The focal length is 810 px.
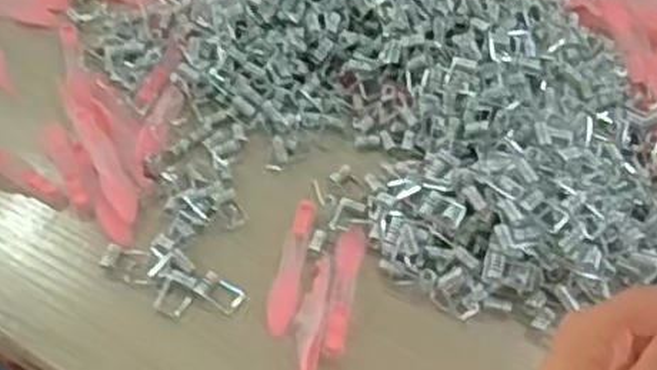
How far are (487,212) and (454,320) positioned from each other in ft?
0.18

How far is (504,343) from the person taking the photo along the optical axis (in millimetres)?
390

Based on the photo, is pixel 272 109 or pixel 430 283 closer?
pixel 430 283

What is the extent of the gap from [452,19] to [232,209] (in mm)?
173

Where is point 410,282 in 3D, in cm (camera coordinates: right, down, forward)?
(4.1, 4.9, 40.7)

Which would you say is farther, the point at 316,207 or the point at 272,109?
the point at 272,109

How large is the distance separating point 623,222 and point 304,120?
187 mm

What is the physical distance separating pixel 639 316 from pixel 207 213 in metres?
0.23

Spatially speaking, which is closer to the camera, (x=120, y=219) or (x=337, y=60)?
(x=120, y=219)

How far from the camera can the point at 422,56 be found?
470 millimetres

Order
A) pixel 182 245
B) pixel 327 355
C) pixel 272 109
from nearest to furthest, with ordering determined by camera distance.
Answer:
pixel 327 355 < pixel 182 245 < pixel 272 109

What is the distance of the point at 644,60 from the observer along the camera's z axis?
1.606 feet

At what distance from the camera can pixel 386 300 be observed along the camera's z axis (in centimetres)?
40.3

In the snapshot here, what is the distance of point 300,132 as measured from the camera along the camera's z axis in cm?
47.3

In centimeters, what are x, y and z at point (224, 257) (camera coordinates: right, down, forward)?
(-5.3, 3.7, 42.1)

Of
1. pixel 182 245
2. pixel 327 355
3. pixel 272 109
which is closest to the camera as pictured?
pixel 327 355

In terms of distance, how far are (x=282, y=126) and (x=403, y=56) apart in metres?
0.08

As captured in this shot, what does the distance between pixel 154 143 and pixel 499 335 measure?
216mm

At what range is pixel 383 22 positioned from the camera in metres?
0.49

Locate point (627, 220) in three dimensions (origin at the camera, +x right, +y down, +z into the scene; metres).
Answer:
(0.150, 0.018, 0.402)

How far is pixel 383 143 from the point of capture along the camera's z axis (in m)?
0.47

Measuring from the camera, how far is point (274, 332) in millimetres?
395

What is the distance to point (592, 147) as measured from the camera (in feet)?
1.42
